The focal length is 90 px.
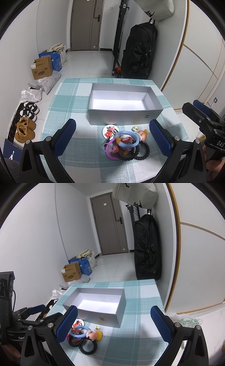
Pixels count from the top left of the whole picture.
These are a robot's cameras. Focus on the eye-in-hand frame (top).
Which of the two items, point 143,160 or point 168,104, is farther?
point 168,104

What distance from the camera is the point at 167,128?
0.216 m

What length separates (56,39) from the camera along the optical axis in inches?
47.71

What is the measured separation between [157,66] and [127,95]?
37.3 centimetres

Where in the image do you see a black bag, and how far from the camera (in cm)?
(139,52), 45.0 cm

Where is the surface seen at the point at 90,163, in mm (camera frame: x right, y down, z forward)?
(-45, 140, 137)

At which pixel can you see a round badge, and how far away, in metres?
(110, 130), 0.199 metres

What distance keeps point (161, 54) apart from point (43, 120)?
105.2cm

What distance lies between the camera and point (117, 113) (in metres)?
0.181

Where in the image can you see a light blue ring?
(127, 139)

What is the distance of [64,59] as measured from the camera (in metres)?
1.308

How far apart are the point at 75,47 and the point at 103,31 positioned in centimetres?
93.3

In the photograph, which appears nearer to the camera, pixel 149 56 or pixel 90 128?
pixel 90 128

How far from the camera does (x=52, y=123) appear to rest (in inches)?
7.36

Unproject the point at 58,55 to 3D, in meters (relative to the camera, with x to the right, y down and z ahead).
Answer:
(-0.820, -0.619, 1.038)

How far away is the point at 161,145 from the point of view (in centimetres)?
6.7

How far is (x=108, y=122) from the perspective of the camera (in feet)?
0.676

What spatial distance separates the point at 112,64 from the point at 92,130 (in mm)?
1550

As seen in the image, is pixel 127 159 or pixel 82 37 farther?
pixel 82 37

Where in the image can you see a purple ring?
[109, 151]

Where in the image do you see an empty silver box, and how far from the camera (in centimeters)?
(125, 117), 19.4 centimeters

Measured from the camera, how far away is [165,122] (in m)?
0.234
